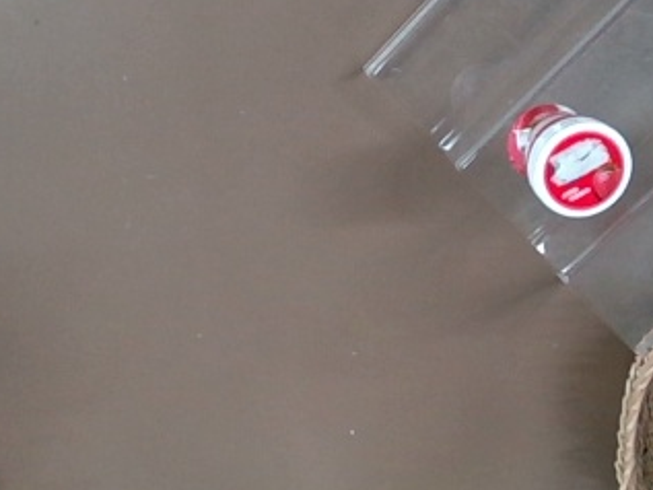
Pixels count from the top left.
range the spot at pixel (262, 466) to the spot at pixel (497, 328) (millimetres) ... 231
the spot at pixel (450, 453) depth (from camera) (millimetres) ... 691
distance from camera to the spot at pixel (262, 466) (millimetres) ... 694
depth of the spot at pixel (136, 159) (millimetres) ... 612
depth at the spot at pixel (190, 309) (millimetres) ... 648
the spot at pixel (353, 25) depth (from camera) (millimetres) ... 585
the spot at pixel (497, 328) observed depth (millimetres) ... 654
